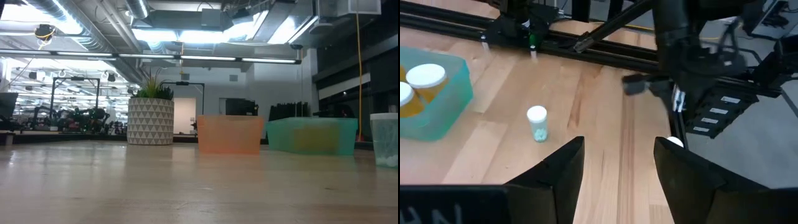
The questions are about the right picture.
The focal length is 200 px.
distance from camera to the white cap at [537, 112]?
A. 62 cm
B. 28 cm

B.

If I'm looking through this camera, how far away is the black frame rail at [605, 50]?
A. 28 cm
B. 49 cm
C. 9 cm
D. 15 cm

B.

